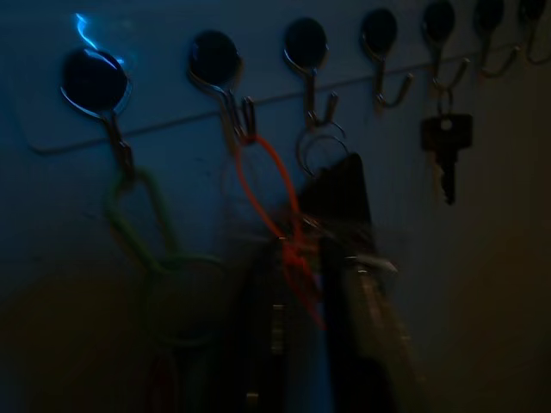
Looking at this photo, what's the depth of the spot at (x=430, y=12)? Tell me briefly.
Seen from the camera, the spot at (x=430, y=12) lies at a depth of 165 mm.
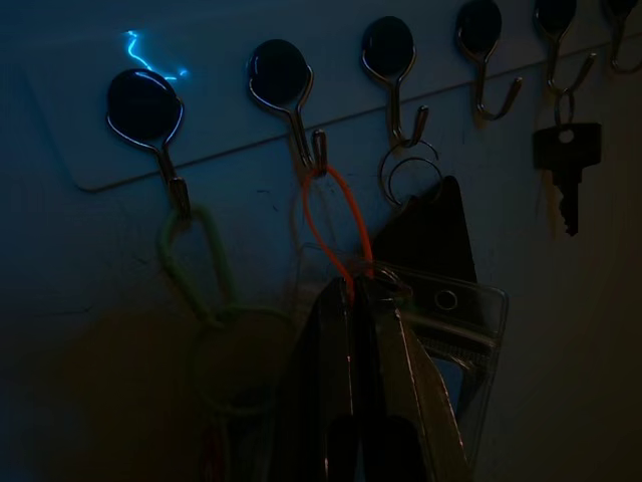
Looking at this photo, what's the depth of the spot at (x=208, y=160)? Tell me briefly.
Seen from the camera, the spot at (x=208, y=160) lies at a depth of 118 mm.
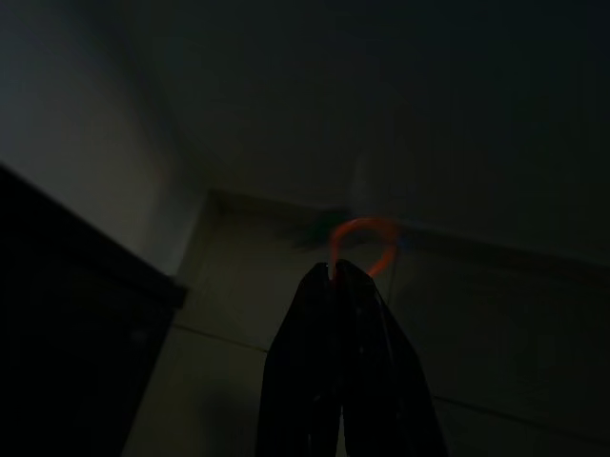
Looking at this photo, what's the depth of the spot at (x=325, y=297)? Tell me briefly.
Seen from the camera, the spot at (x=325, y=297) lies at a depth of 88 mm.
